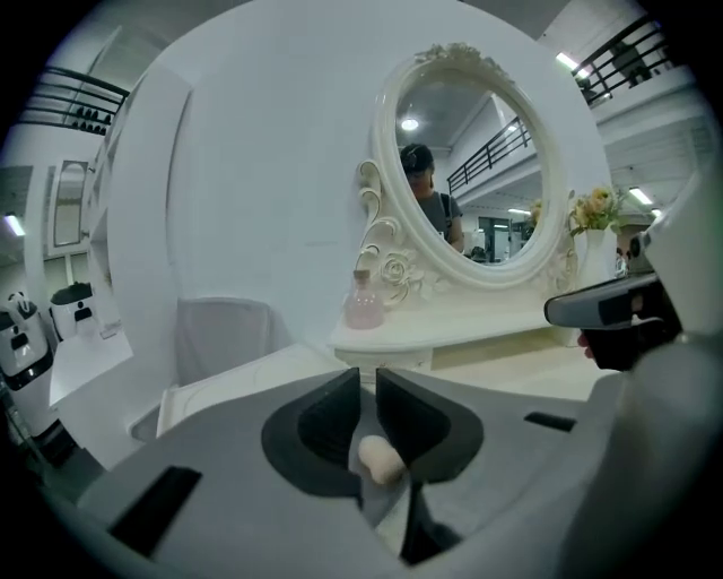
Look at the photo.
- d(the spot at pixel (280, 271), the bottle located at (363, 305)) (centimetres): 25
- depth at the spot at pixel (484, 205) (centimetres): 432
- depth at the spot at pixel (464, 189) (centimetres): 462
